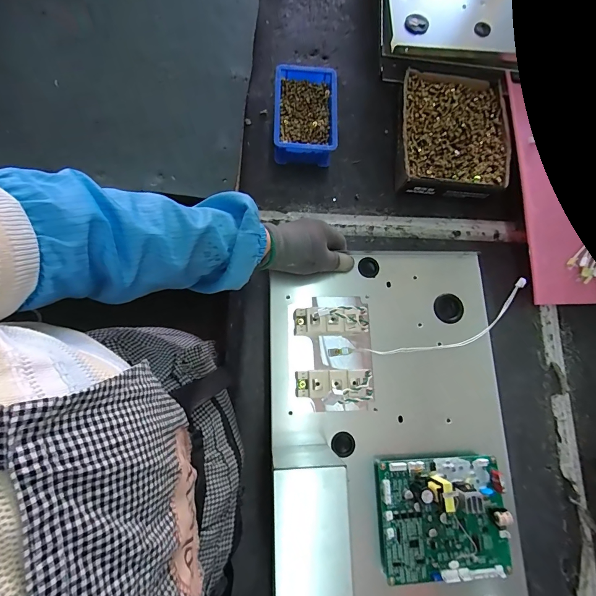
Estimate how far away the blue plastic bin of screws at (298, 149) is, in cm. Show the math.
Endpoints: (307, 66), (304, 164)
Actual size ≈ 16.4 cm
Apparent size = √((307 - 304)² + (164 - 66)²) = 98 px
Focal length ≈ 350 px
Distance = focal length × actual size / apparent size = 350 × 16.4 / 98 = 58.6 cm
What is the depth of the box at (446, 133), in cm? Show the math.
Endpoints: (454, 75), (454, 196)
Actual size ≈ 20.5 cm
Apparent size = 196 - 75 = 121 px
Distance = focal length × actual size / apparent size = 350 × 20.5 / 121 = 59.3 cm
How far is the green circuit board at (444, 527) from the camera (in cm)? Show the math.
Endpoints: (378, 519), (513, 519)
Actual size ≈ 15.8 cm
Apparent size = 513 - 378 = 135 px
Distance = focal length × actual size / apparent size = 350 × 15.8 / 135 = 41.0 cm
